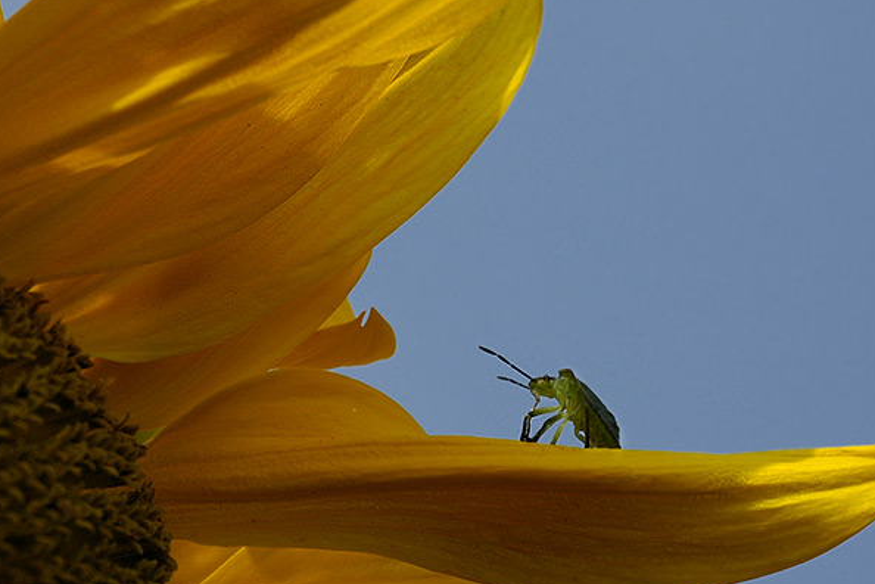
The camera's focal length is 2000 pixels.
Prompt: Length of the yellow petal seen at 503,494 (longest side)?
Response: 6.4 centimetres

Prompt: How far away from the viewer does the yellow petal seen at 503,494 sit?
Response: 17.3 centimetres

